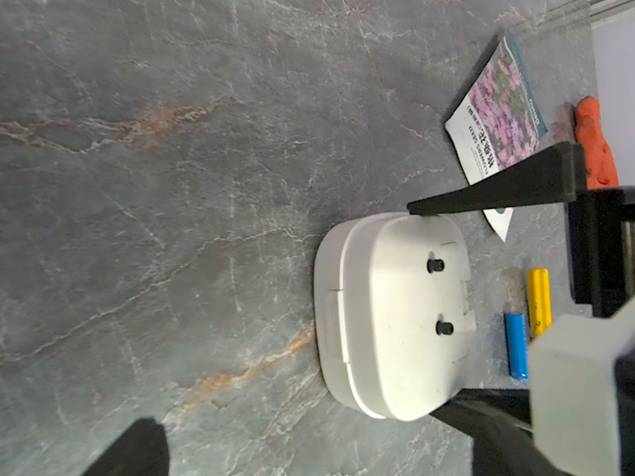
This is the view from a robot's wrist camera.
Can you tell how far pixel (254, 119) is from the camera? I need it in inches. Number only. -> 7.5
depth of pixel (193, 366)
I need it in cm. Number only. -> 16.6
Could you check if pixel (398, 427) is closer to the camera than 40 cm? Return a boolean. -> True
